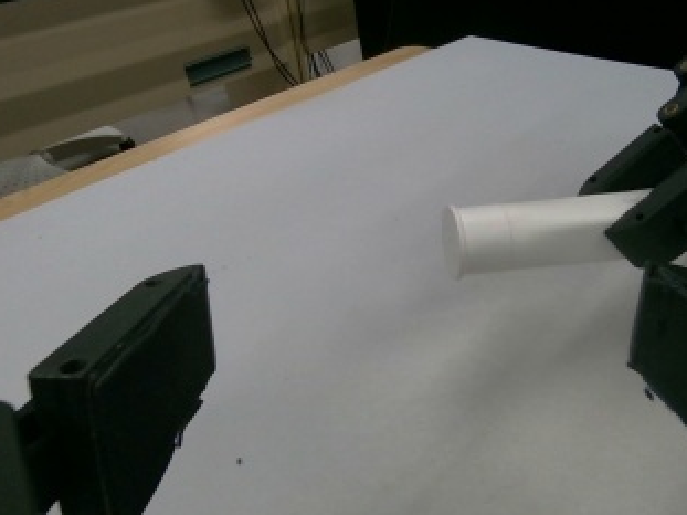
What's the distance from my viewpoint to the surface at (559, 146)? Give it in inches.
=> 13.1 in
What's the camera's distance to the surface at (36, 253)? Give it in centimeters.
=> 31.3 cm
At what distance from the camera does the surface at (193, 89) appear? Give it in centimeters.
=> 141.7 cm
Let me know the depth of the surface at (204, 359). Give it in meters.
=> 0.091 m
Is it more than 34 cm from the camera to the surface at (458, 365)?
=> no
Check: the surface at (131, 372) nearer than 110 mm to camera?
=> yes
